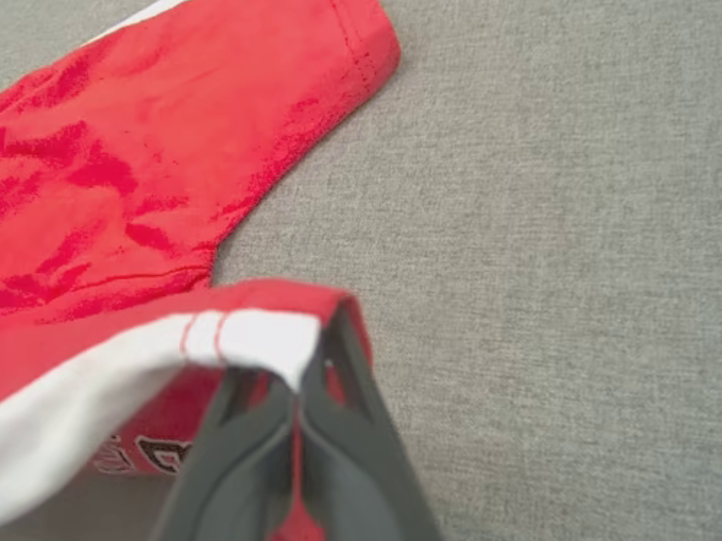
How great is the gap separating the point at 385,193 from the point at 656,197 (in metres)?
0.08

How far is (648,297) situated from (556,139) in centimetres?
6.2

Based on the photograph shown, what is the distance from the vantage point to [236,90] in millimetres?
288

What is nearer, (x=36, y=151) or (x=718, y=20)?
(x=718, y=20)

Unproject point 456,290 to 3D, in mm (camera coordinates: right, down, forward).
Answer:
(28, 6, 222)

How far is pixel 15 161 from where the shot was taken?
31.1 cm

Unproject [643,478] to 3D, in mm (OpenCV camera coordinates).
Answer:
(67, 50, 182)

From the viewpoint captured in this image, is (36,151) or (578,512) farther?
(36,151)

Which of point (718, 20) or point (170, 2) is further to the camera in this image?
point (170, 2)

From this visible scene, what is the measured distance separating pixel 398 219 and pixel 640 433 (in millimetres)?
97

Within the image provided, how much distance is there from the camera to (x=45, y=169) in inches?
12.02

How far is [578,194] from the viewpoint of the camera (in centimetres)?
22.5

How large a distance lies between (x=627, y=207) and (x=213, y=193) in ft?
0.46

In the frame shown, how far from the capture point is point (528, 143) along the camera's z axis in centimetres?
24.1

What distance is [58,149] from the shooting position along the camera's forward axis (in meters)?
0.30

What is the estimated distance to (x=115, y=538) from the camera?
0.22 meters

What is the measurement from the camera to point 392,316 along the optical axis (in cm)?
22.4

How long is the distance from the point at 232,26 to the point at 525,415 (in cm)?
21.9

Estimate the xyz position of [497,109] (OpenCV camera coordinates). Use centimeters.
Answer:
(4.6, -5.6, 25.2)

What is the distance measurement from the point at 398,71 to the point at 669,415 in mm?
157

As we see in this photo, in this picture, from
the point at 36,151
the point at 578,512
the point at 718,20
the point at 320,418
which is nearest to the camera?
the point at 320,418

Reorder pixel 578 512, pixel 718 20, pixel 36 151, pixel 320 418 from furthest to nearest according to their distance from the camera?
pixel 36 151
pixel 718 20
pixel 578 512
pixel 320 418

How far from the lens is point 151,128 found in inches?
11.39
